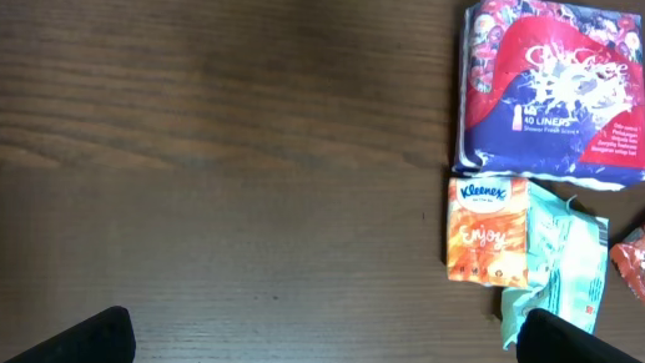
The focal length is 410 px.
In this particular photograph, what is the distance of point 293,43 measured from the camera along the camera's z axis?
0.304 meters

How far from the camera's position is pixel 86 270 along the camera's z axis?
0.268 meters

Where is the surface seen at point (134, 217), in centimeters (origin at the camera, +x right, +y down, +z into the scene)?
(-12.8, 2.5, 27.5)

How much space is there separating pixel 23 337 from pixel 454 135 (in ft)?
1.090

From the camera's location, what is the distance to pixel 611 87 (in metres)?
0.271

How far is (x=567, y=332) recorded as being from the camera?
0.255 feet

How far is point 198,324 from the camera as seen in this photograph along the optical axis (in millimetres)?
275

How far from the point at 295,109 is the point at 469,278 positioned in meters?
0.173

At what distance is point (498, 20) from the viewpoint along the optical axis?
26.9cm

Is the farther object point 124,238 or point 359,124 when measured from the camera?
point 359,124

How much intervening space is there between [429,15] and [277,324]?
26.3 cm

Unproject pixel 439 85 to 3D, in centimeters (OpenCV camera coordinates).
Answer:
(9.2, -7.5, 31.9)

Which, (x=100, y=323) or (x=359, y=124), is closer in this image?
(x=100, y=323)

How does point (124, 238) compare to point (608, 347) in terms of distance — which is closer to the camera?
point (608, 347)

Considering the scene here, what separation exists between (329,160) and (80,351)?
234mm

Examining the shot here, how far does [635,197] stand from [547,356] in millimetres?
334

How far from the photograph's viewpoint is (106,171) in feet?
0.904

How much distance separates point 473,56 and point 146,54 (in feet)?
0.747

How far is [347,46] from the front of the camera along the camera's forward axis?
310 millimetres

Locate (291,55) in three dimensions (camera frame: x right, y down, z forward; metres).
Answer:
(-0.023, -0.094, 0.303)

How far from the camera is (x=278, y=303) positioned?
284 mm
